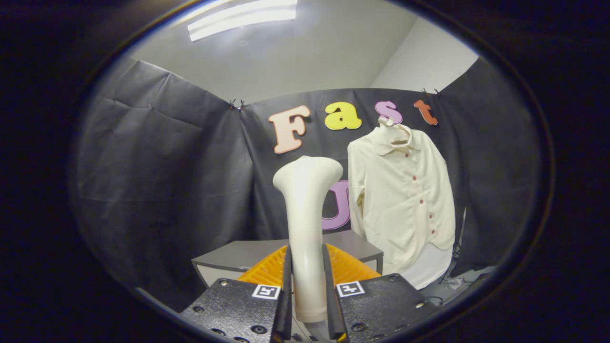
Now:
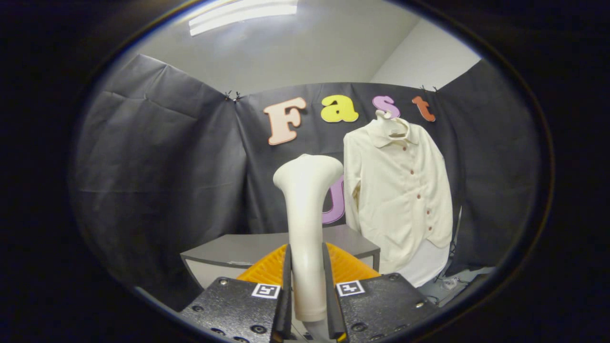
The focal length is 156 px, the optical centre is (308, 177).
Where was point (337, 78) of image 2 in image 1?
[339, 84]
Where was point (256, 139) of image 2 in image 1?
[262, 148]
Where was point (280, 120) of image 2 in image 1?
[285, 129]
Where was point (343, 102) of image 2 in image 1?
[346, 109]
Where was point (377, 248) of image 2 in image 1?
[381, 252]
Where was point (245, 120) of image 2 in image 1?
[250, 128]
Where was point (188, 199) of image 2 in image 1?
[197, 207]
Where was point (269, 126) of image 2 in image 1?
[275, 134]
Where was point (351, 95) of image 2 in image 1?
[354, 101]
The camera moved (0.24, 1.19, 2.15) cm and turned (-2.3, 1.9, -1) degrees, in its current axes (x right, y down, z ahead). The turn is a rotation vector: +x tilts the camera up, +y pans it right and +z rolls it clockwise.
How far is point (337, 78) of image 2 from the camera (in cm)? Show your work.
In image 1: (339, 84)
Lens distortion: too large to triangulate
Estimated depth: about 210.7 cm
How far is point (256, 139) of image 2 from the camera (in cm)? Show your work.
In image 1: (262, 148)
Lens distortion: too large to triangulate
Estimated depth: about 86.4 cm
